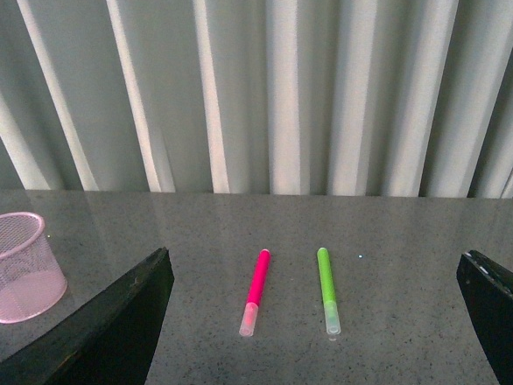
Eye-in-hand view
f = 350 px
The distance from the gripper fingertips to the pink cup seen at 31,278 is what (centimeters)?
42.0
